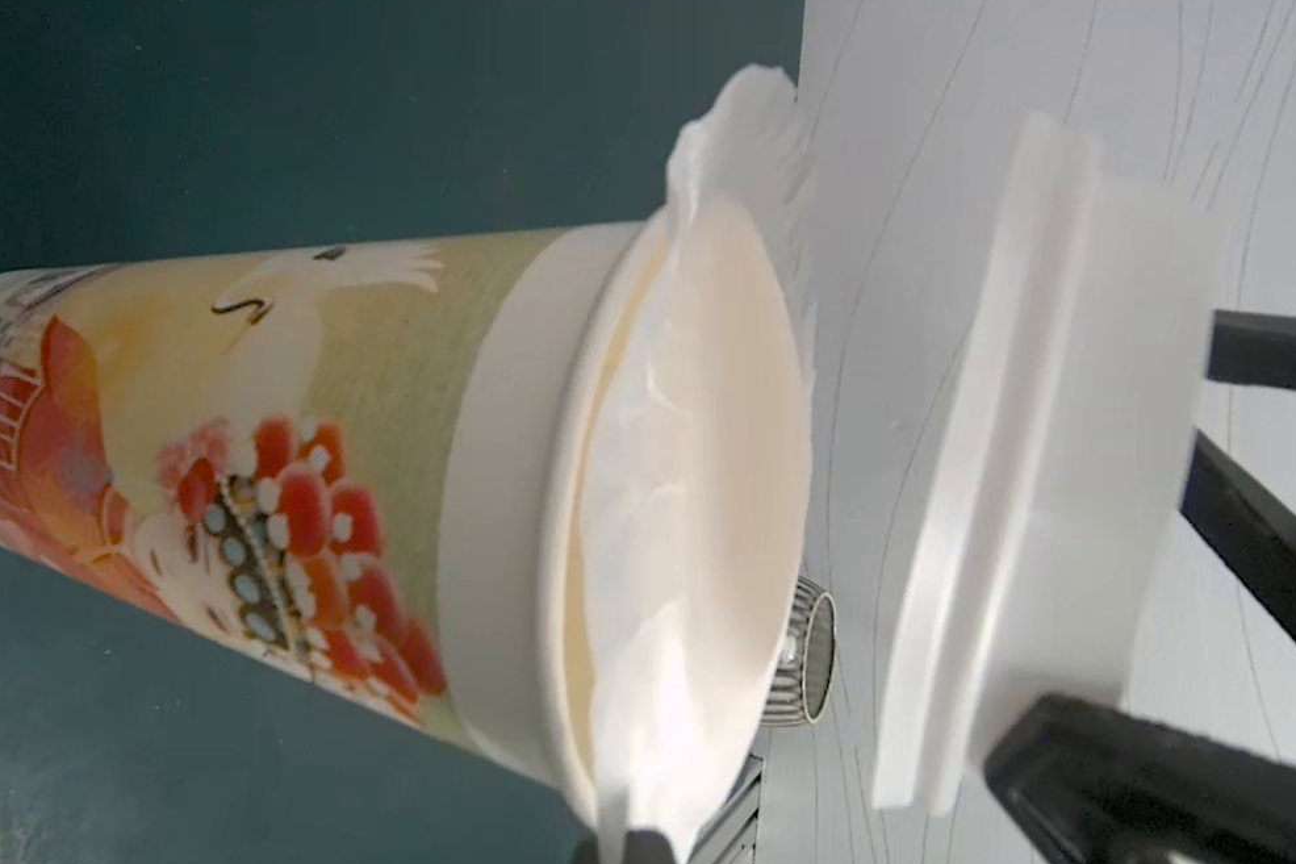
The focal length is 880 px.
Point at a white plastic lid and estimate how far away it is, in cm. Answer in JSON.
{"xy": [1064, 459], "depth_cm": 9.3}
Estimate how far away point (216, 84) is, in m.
0.241
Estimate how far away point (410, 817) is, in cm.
34.4
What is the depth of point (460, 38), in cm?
33.0
